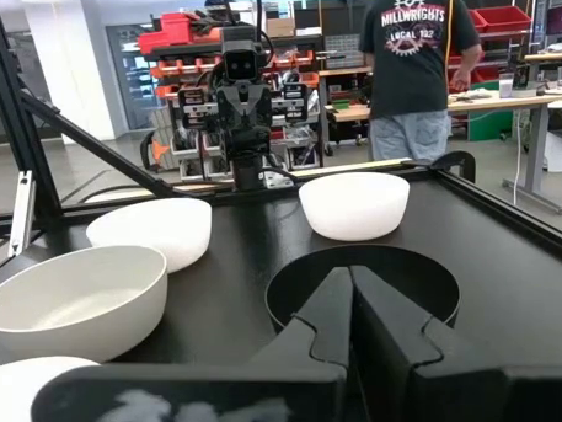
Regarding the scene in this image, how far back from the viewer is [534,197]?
2705 mm

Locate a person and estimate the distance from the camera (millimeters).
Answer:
[412,65], 1474 millimeters

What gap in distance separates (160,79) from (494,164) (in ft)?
9.381

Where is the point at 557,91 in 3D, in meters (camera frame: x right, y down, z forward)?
(1.853, -0.800, 2.533)

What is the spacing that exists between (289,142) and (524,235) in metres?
1.888

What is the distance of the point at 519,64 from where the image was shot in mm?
2865

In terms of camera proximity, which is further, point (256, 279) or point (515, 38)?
point (515, 38)

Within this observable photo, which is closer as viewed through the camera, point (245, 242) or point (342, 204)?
point (342, 204)

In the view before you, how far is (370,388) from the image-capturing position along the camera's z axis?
8.0cm

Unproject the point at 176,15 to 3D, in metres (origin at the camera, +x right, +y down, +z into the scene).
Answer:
(-0.572, -1.080, 2.251)

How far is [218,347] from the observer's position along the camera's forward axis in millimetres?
370

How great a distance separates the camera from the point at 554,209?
2.504 meters

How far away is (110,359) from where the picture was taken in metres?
0.364

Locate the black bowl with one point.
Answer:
[432,281]

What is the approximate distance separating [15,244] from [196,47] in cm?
178.6

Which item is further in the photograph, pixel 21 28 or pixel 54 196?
pixel 21 28

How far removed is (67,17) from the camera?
4746 mm

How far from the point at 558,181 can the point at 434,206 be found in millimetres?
3051

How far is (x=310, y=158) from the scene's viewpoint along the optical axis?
2.429 meters
